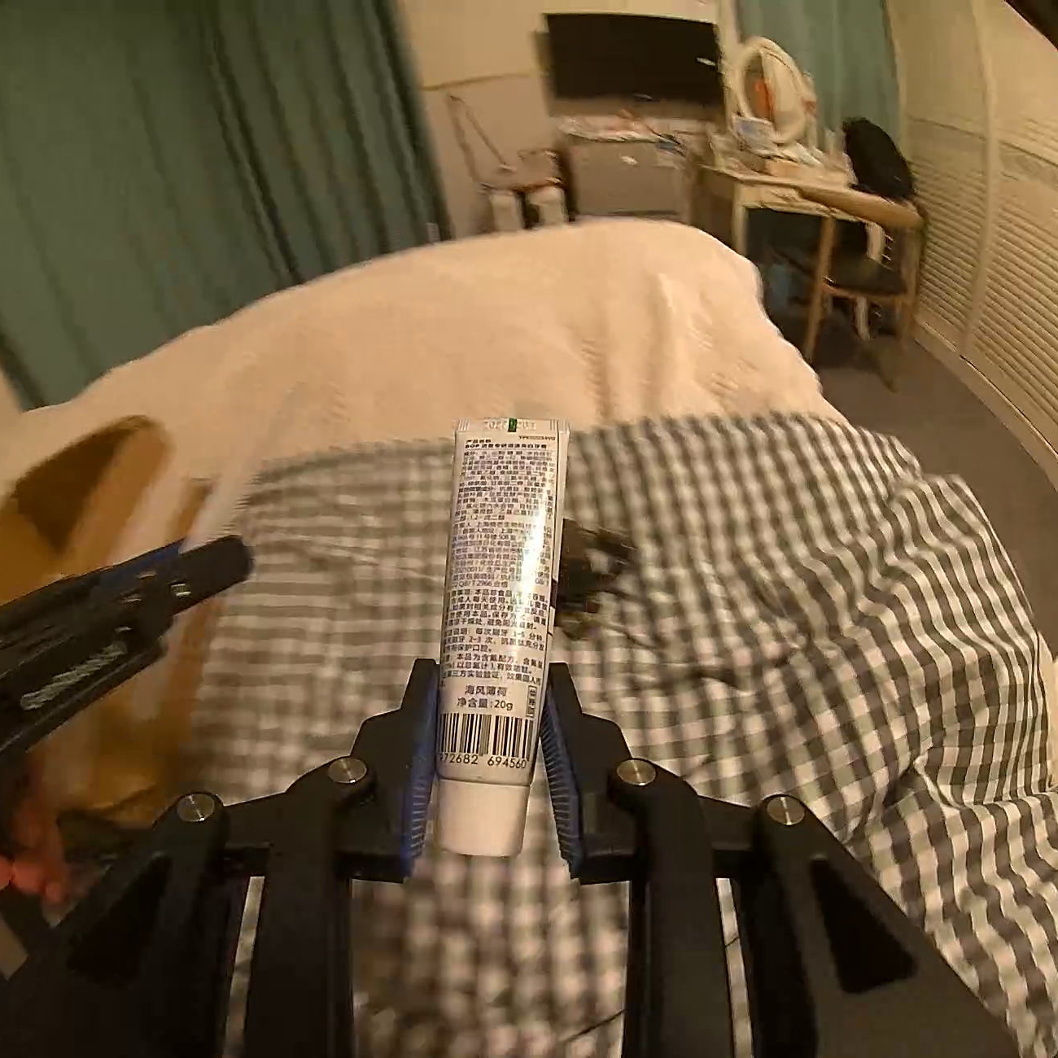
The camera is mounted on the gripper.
Q: Measure the straight-line distance from the barcode seen at (x=465, y=732) to the white tube seen at (x=506, y=509).
A: 0.049 m
Q: Measure the width of the white tube seen at (x=506, y=509) from the image.
A: 0.023 m
